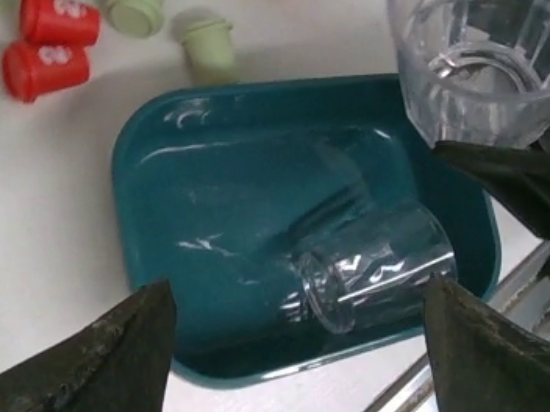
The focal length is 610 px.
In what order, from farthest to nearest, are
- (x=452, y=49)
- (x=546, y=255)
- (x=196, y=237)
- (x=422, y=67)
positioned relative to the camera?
(x=546, y=255)
(x=196, y=237)
(x=452, y=49)
(x=422, y=67)

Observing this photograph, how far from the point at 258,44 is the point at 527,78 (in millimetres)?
215

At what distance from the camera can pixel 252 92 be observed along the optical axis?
358mm

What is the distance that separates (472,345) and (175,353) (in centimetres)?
28.0

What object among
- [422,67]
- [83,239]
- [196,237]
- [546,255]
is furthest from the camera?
[546,255]

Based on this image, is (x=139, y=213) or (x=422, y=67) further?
(x=139, y=213)

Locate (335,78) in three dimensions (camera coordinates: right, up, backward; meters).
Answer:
(0.037, 0.079, -0.381)

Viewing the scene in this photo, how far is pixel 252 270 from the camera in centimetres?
40.4

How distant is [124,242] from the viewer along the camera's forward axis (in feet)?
1.030

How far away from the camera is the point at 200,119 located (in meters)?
0.376

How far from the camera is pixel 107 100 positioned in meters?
0.386

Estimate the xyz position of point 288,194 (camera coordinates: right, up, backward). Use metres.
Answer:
(0.009, 0.008, -0.424)

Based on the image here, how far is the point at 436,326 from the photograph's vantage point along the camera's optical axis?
138 millimetres

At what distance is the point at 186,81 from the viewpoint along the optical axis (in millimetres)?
411

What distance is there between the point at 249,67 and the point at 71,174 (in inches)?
5.74

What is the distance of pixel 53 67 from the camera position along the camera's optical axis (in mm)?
350

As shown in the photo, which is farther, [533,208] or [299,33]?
[299,33]

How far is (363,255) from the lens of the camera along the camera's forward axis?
382 millimetres

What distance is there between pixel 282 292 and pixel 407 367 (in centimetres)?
11.2

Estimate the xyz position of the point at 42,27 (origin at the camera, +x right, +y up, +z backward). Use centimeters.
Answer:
(-13.5, 10.4, -35.0)

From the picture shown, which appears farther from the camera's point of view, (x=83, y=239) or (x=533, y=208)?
(x=83, y=239)

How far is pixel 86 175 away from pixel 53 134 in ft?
0.103

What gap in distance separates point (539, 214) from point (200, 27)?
0.767 feet
